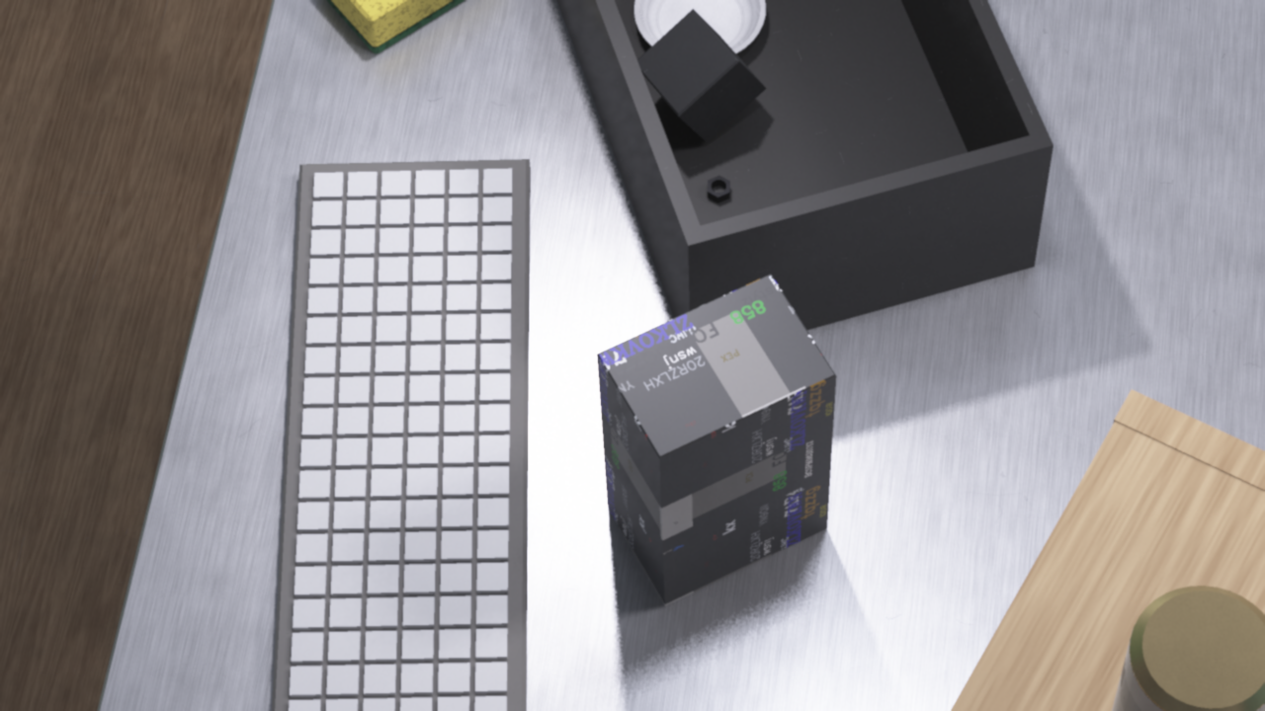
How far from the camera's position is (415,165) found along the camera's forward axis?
5.874 feet

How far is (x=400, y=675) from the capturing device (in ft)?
5.352

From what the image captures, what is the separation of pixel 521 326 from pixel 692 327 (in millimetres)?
198

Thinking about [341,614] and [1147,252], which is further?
[1147,252]

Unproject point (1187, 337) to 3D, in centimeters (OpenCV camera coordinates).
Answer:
(30.3, -1.0, 173.7)

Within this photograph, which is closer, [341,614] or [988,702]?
[988,702]

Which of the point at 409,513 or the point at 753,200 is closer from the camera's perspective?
the point at 409,513

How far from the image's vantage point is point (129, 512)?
8.350 feet

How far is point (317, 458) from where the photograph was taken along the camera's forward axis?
1693 mm

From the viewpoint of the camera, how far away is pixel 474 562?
5.456 feet

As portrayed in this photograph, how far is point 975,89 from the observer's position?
1744 millimetres

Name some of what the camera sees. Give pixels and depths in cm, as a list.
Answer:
- nut (718, 183): 178.9 cm
- box (716, 437): 153.5 cm

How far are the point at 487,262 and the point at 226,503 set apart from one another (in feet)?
0.644

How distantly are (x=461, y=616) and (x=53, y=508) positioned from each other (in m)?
0.979

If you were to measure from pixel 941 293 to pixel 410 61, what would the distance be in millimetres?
340

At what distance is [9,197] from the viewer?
8.860 feet

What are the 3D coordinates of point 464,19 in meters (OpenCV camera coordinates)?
(-0.098, -0.197, 1.858)

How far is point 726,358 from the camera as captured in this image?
154.9 centimetres
